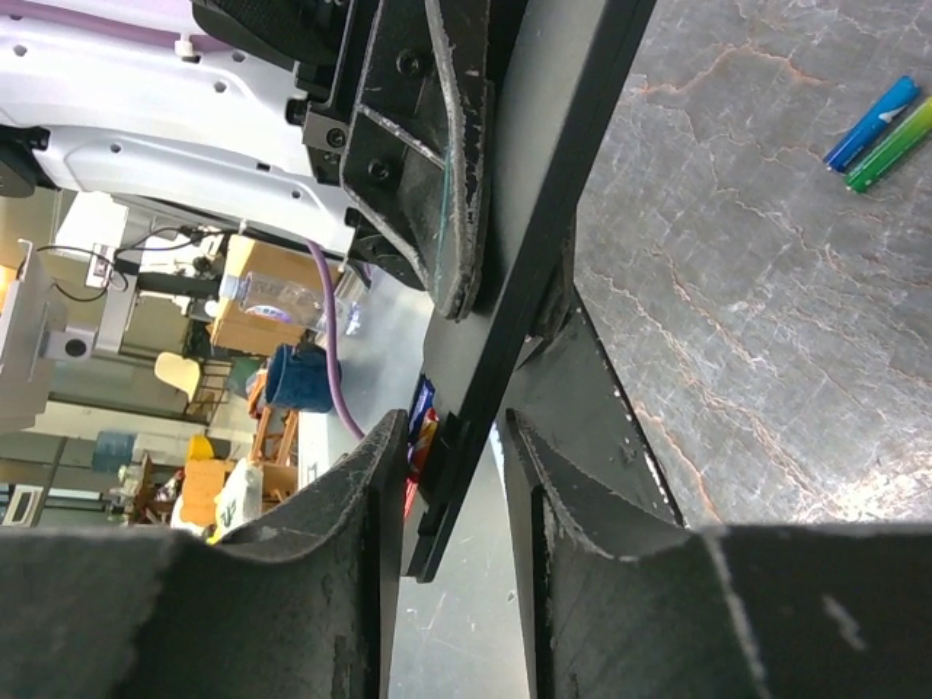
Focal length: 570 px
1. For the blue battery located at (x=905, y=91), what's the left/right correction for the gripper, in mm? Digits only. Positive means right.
193
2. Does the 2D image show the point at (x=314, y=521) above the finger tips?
no
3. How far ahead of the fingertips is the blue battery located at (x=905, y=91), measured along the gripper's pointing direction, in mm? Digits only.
156
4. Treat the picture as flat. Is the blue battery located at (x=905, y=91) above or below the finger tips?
above
